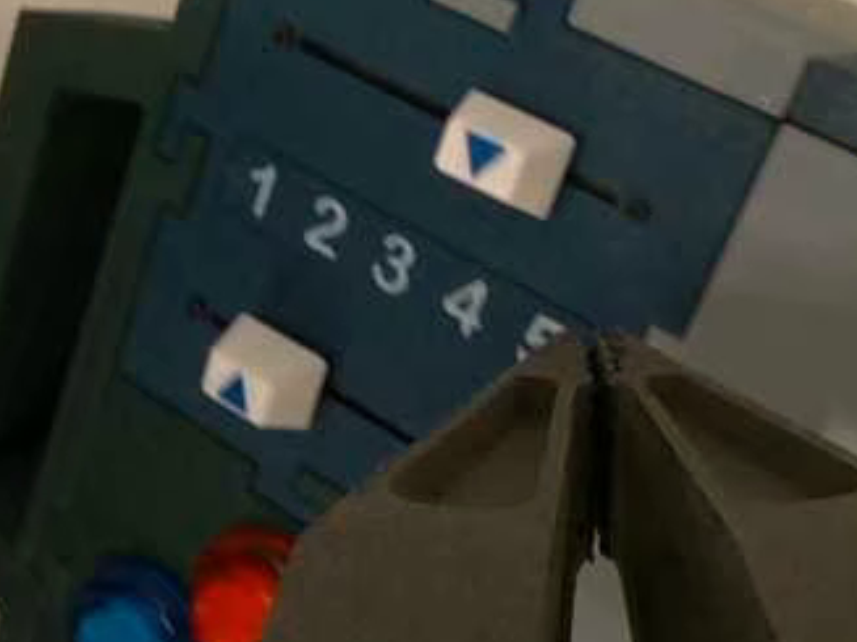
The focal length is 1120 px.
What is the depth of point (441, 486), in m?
0.09
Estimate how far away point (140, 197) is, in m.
0.21
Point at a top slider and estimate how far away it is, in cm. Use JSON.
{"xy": [504, 153], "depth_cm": 16.7}
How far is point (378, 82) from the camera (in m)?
0.19
